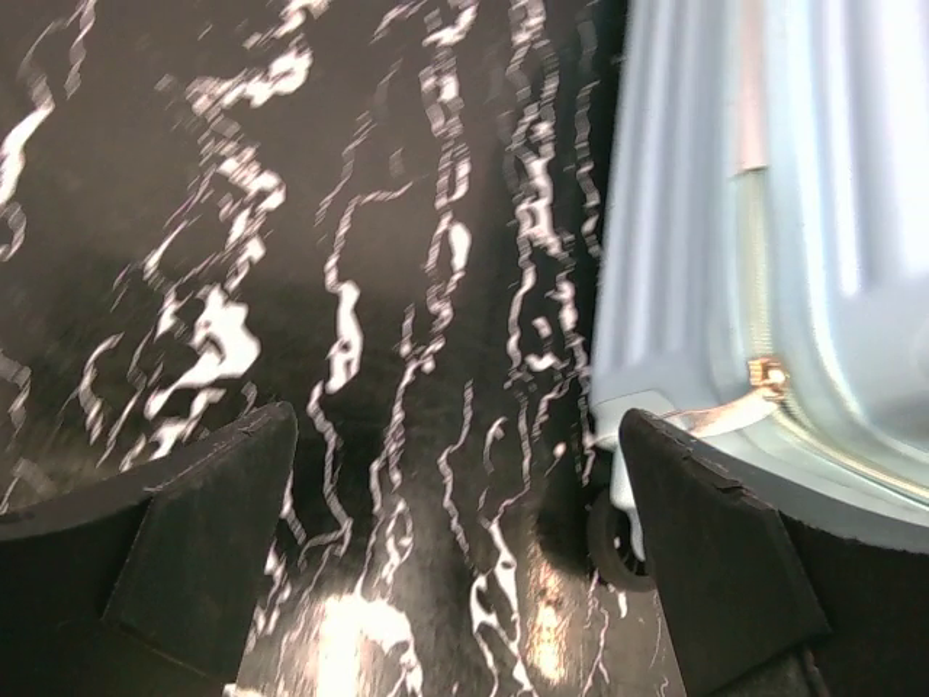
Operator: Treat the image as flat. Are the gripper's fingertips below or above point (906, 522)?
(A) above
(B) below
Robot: (A)
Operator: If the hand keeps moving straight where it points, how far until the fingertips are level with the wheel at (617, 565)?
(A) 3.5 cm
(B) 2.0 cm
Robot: (B)
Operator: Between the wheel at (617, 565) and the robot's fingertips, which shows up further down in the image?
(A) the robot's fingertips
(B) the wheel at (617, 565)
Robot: (B)
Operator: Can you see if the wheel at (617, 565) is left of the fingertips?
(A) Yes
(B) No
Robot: (B)
